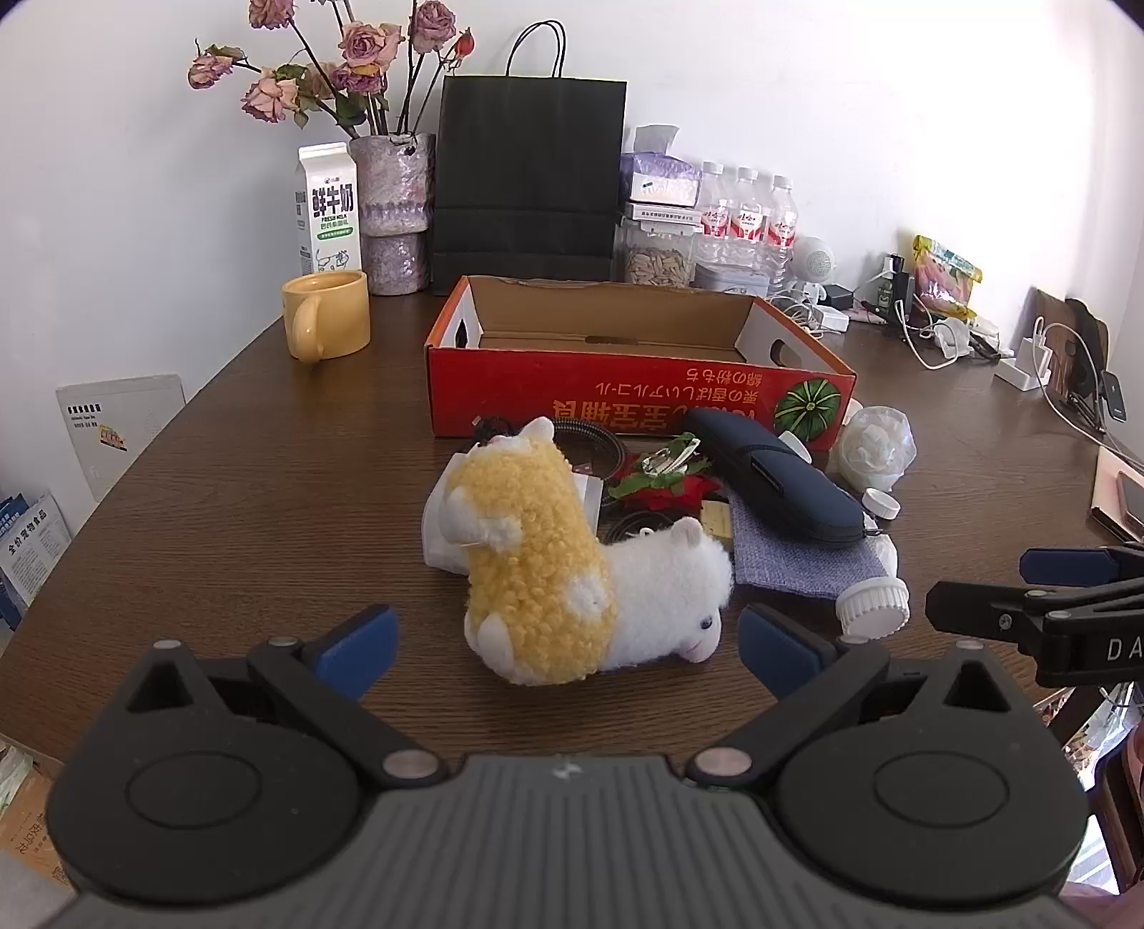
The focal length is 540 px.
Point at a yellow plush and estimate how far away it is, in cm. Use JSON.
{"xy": [542, 598], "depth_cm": 19.4}
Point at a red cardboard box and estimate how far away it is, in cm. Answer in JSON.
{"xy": [514, 369], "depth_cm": 35.8}
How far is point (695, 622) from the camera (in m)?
0.223
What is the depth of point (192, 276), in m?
0.743
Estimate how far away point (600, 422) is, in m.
0.389
